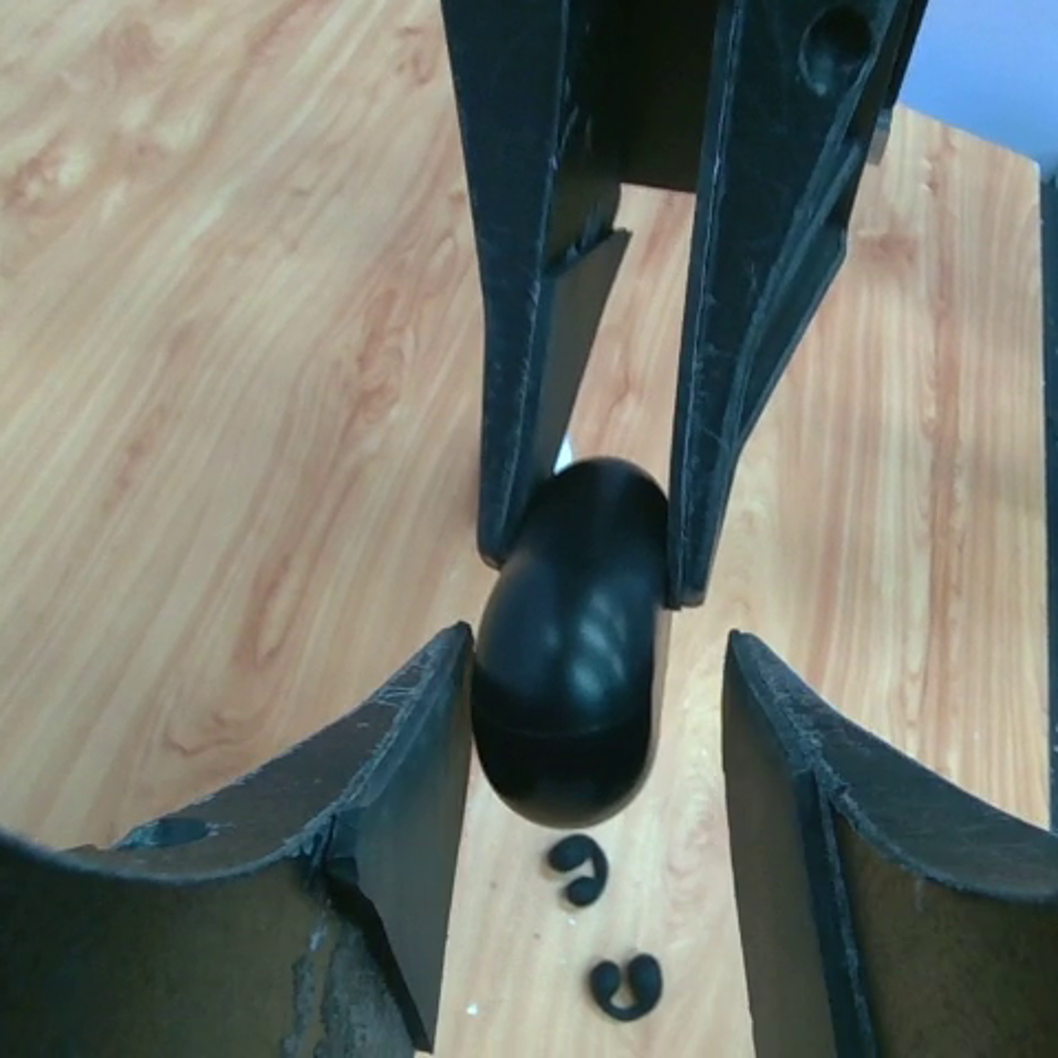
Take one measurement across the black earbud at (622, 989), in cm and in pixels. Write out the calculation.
True size ≈ 2.6 cm
Opposite edges: (593, 995), (662, 983)
Size in the image = √((662 - 593)² + (995 - 983)²) = 70 px
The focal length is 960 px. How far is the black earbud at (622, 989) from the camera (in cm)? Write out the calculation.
Depth = focal length × true size / size in the image = 960 × 2.6 / 70 = 35.7 cm
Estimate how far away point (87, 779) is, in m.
0.342
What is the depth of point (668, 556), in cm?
14.1
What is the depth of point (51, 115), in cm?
47.9
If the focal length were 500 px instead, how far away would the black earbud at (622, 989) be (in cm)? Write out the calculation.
Depth = focal length × true size / size in the image = 500 × 2.6 / 70 = 18.6 cm
